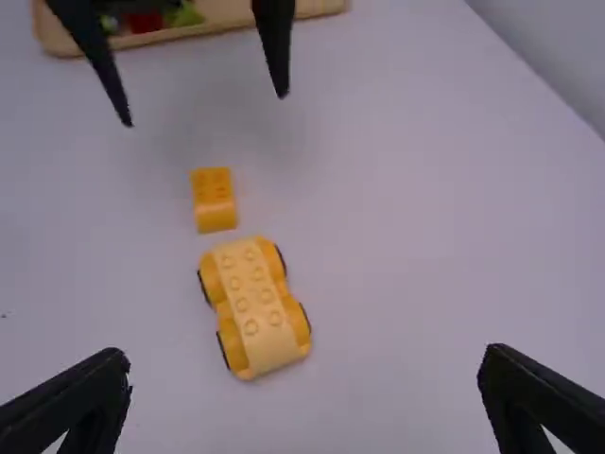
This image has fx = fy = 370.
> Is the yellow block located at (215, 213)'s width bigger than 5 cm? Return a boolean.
False
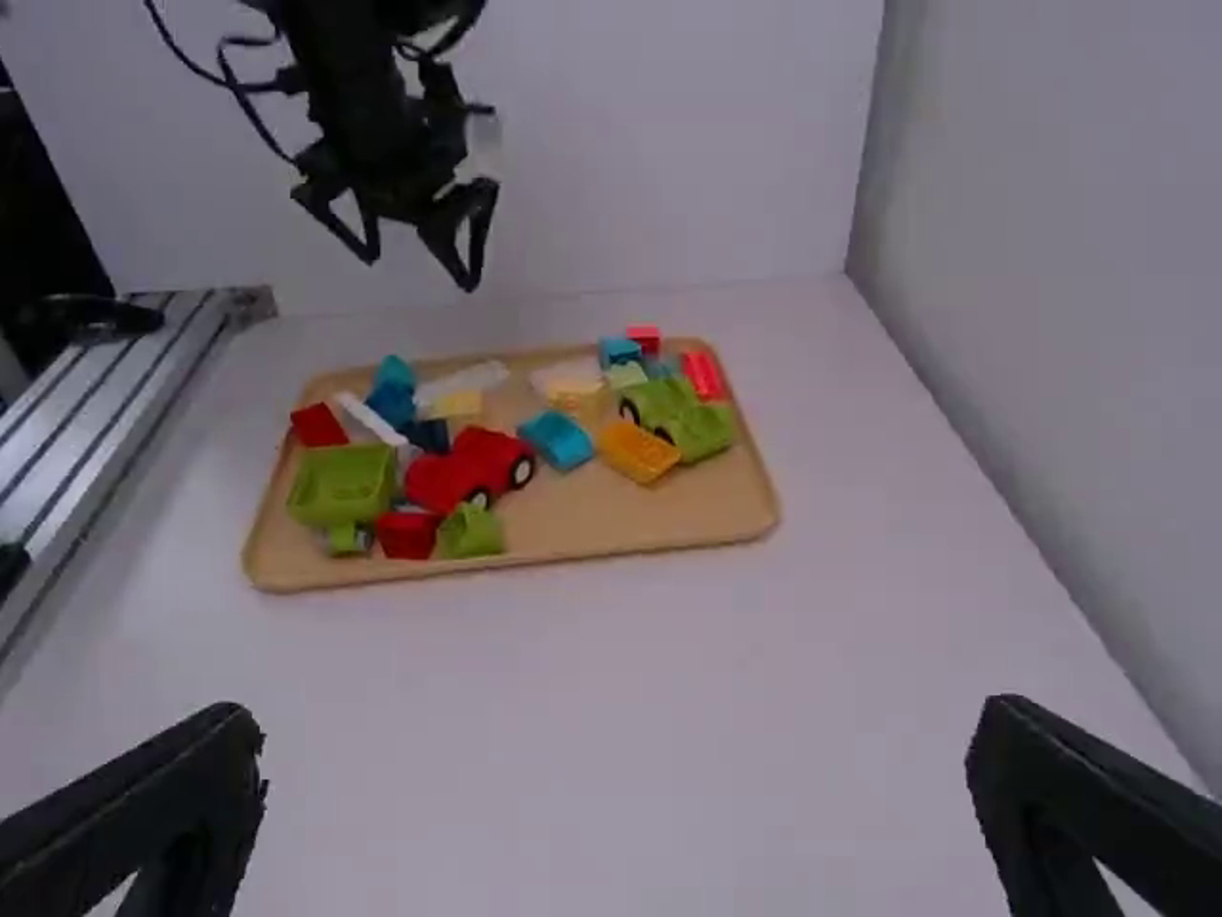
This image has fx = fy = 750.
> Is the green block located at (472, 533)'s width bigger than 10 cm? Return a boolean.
False
